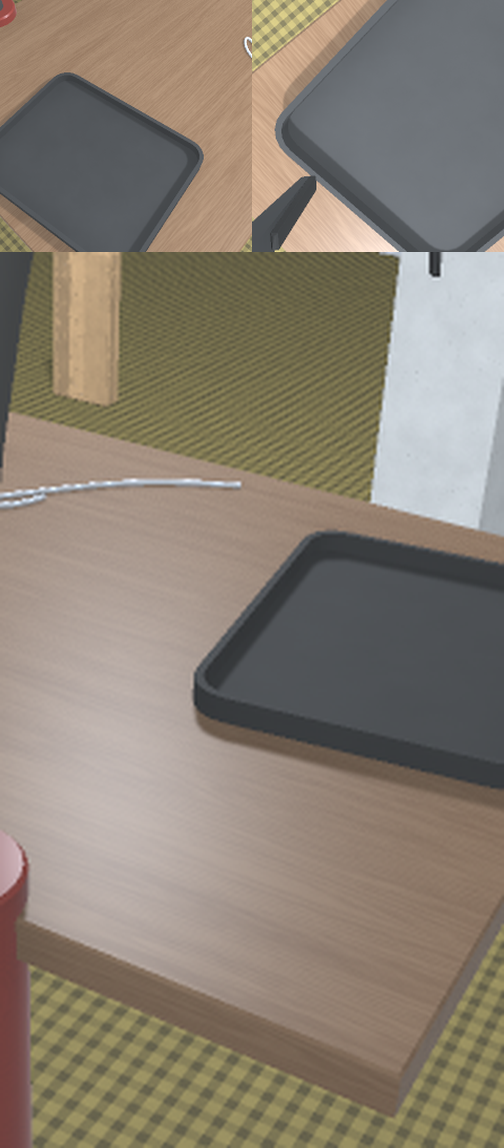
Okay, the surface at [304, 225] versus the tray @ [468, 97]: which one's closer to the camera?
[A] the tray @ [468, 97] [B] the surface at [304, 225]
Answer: [A]
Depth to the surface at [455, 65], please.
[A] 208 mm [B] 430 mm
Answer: [B]
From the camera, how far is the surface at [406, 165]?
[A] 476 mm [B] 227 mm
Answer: [A]
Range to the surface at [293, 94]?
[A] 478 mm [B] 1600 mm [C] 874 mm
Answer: [A]
